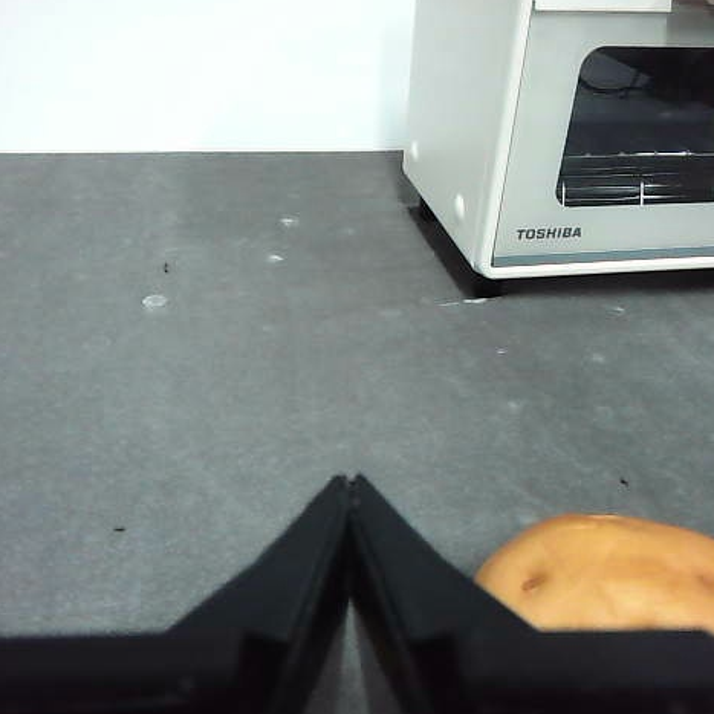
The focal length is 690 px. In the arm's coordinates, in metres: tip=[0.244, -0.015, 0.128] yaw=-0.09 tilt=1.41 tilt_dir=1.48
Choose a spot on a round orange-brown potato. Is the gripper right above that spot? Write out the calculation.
Round orange-brown potato: at (578, 572)
Where the gripper would land: below the picture
Offset right in the picture ~ 0.065 m
Offset up in the picture ~ 0.047 m
Picture right, in the arm's axes = (cos(yaw), sin(yaw)) = (cos(-0.09), sin(-0.09)) = (0.996, -0.090)
Picture up, in the arm's axes = (-sin(yaw), cos(yaw)) = (0.090, 0.996)
Move = offset right * picture right + offset up * picture up = 0.065 * (0.996, -0.090) + 0.047 * (0.090, 0.996) = (0.069, 0.041) m
Goal = tip + move = (0.244, -0.015) + (0.069, 0.041) = (0.313, 0.026) m
Distance to move = sqrt(0.069**2 + 0.041**2) = 0.080 m
Lined up (within 0.02 m)? 0.080 >= 0.02, so no
